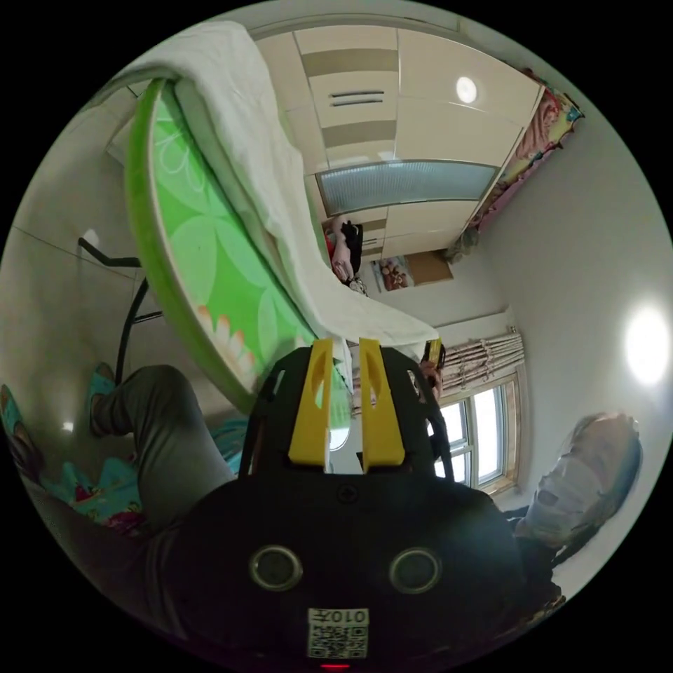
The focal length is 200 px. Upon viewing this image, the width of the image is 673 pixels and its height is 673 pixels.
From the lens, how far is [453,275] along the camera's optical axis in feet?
8.906

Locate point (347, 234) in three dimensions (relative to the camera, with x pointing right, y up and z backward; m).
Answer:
(0.074, 0.917, -1.514)

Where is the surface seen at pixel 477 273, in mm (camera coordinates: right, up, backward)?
(2285, 1160, -2649)

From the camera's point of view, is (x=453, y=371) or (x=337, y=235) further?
(x=453, y=371)

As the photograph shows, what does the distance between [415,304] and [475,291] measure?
108.8 cm

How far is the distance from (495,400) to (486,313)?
1.571 metres

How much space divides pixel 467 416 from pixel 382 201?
11.273 feet

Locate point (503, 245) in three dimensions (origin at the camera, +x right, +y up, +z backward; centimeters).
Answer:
(238.3, 142.3, -203.1)

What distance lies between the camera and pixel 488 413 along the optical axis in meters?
2.797

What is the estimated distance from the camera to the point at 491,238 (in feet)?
7.372

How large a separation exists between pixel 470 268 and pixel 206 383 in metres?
3.691

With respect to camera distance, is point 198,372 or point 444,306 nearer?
point 198,372

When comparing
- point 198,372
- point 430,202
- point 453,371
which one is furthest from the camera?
point 453,371

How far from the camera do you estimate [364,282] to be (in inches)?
113.00

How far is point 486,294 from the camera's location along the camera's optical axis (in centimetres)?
261.1

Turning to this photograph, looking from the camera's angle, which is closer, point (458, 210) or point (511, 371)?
point (458, 210)

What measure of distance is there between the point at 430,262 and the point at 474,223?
3.218 ft

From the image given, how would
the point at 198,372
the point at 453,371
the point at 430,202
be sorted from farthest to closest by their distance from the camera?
1. the point at 453,371
2. the point at 430,202
3. the point at 198,372

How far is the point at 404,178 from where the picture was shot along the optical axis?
1.168m

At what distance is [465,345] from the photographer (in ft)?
7.940

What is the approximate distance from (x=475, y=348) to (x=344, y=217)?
2.297 metres

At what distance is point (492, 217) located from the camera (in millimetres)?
1787

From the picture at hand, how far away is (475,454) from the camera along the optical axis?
8.845 ft
